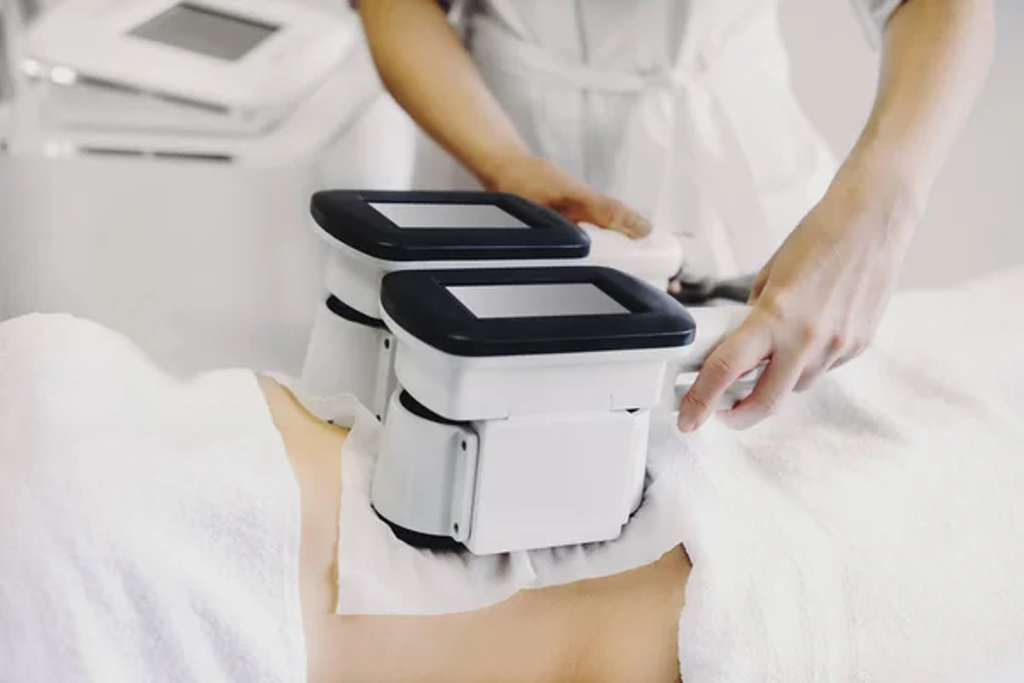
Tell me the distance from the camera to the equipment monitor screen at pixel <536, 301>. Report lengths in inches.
35.3 inches.

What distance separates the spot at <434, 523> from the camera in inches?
34.7 inches.

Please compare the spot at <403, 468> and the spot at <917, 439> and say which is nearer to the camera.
The spot at <403, 468>.

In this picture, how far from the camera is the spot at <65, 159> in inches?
51.3 inches.

